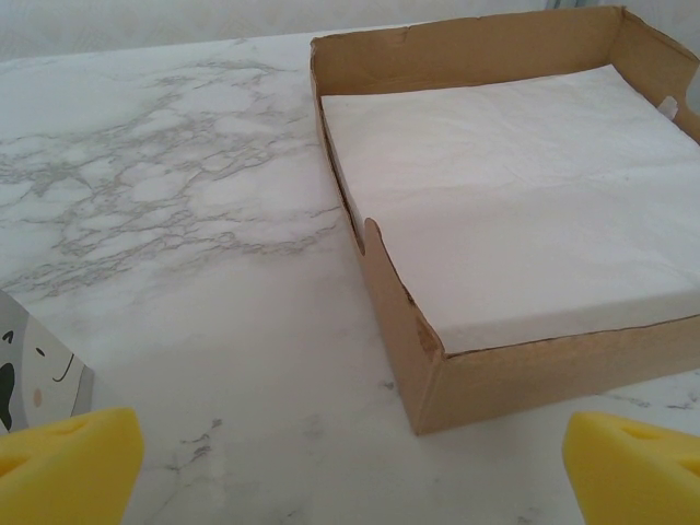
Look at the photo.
Input: Is the spot at pixel (443, 314) less than 14 inches out from the lens?
Options: Yes | No
Output: Yes
Input: Is the spot at pixel (292, 238) less than 20 inches out from the lens?
Options: No | Yes
Output: Yes
Input: Is the spot at pixel (628, 212) less than 5 inches out from the lens?
Options: No | Yes
Output: No
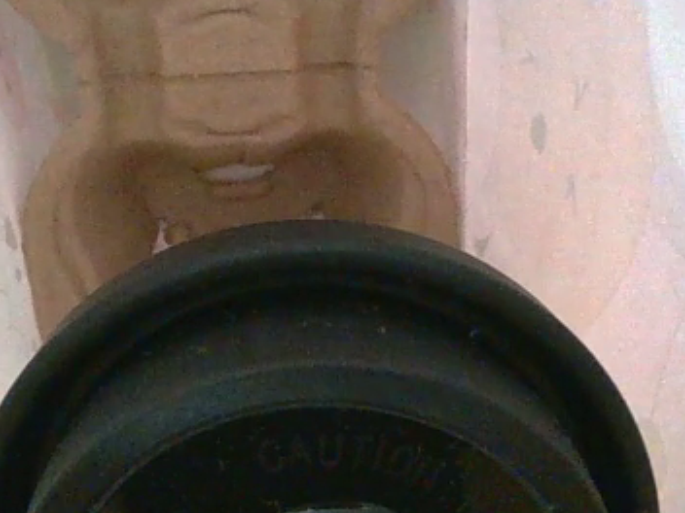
Input: Is the spot at pixel (485, 282) less than 1.6 inches out from the lens?
Options: No | Yes
Output: No
Input: Is the spot at pixel (111, 335) less than 2 inches out from the lens?
Options: Yes | No
Output: No
Input: Is the spot at pixel (440, 510) less than 1.3 inches out from the lens?
Options: No | Yes
Output: No
